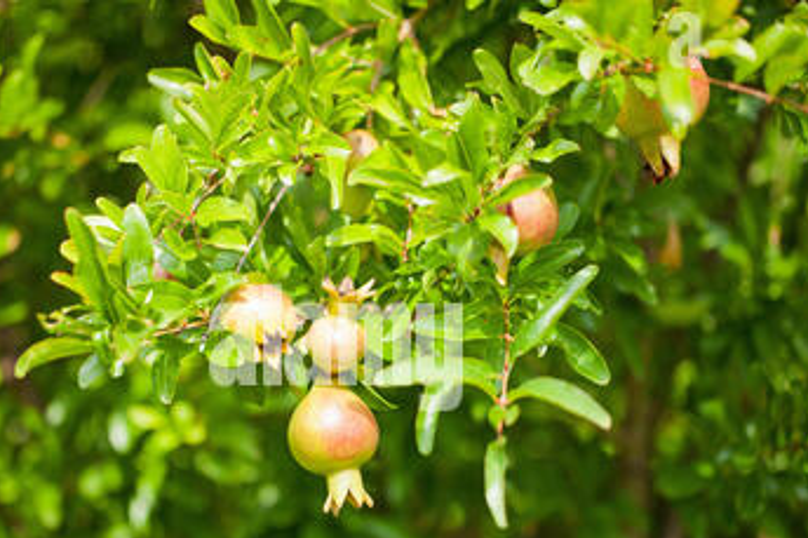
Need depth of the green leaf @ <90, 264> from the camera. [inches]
I'd estimate 26.9 in.
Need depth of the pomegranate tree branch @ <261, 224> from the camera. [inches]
I'd estimate 27.9 in.
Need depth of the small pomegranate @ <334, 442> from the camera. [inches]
I'd estimate 26.8 in.
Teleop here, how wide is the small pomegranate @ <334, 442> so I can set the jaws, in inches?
About 1.7 in across.
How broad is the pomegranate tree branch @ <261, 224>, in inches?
Best guess: 0.1 in.
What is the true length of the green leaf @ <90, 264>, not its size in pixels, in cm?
Maybe 5.7 cm.
